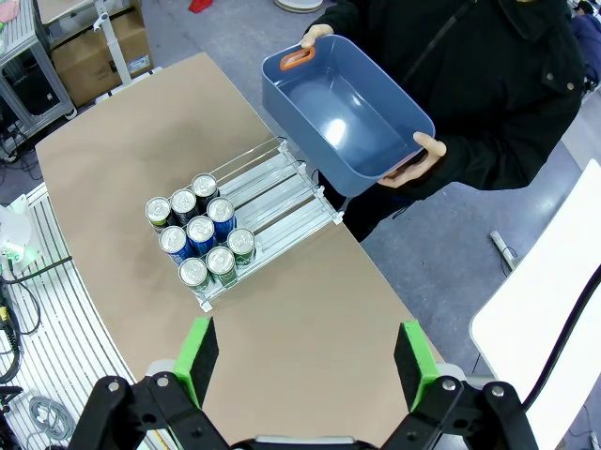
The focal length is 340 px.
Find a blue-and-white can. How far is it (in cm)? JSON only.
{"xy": [174, 243], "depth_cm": 58.9}
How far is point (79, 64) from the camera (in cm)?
147.9
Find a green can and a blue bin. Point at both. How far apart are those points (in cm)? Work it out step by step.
Green can: pixel (220, 258), depth ≈ 59.4 cm
Blue bin: pixel (351, 119), depth ≈ 61.2 cm
Difference across the image ≈ 35.6 cm
Depth difference = 61.2 - 59.4 = 1.8 cm
Distance = √(difference across the image² + depth difference²) = √(35.6² + 1.8²) = 35.6 cm
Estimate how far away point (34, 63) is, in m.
1.289
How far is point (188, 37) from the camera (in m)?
2.027
